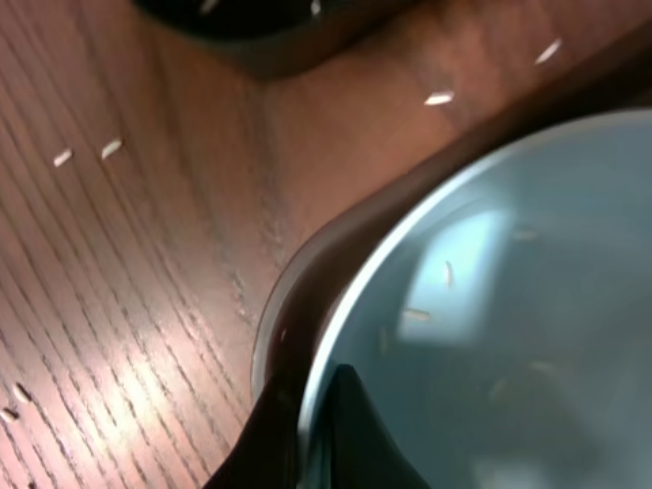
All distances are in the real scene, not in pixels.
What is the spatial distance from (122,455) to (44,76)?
11.0 cm

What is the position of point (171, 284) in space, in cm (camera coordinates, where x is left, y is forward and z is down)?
(4.3, 12.2, 1.1)

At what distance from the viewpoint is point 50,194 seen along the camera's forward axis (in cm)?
12.2

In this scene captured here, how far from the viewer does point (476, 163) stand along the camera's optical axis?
11.9cm

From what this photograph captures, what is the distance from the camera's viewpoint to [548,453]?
0.396 feet

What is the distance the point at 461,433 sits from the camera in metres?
0.120

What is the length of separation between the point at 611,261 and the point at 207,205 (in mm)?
109

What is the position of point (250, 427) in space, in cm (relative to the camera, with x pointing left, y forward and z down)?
(1.2, 7.1, 2.9)

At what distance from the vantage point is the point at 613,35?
117 mm

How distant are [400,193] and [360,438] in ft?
0.229

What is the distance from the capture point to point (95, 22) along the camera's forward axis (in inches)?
4.73

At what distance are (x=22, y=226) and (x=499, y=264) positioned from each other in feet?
0.434

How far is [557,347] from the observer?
4.68 inches

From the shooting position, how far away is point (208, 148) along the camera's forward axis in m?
0.121

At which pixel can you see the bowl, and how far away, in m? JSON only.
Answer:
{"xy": [538, 299], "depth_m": 0.117}
